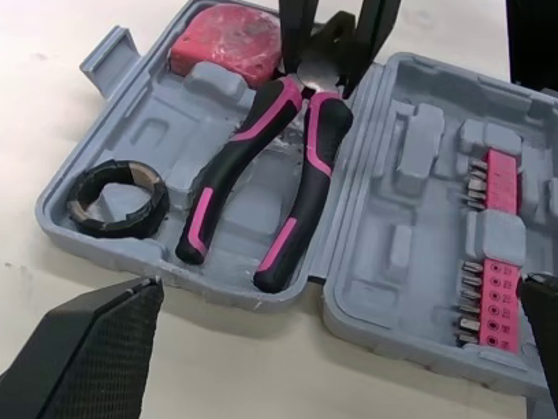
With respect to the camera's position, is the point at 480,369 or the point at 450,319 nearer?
the point at 480,369

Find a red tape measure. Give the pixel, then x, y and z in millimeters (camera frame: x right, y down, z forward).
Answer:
(222, 41), at (-32, -95, 315)

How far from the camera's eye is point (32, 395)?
0.203 feet

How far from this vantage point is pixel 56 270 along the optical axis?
232mm

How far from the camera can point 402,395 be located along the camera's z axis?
0.212 m

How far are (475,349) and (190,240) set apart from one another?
0.401 feet

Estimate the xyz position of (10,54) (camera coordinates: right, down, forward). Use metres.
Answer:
(-0.154, -0.089, 0.322)

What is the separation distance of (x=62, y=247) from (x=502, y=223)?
0.199 metres

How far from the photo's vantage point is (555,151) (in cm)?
30.4

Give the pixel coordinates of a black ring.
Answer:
[118,201]

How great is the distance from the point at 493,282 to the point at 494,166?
76 millimetres

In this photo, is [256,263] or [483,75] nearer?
[256,263]

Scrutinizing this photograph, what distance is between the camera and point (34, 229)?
0.245 metres

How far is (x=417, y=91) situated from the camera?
32.7 cm

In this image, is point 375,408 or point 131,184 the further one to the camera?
point 131,184

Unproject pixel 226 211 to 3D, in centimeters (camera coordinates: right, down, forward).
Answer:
(-2.5, 0.1, 25.4)

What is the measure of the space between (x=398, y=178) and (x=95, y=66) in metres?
0.156

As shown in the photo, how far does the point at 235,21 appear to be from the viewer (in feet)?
1.074

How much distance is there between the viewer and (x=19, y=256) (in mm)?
235
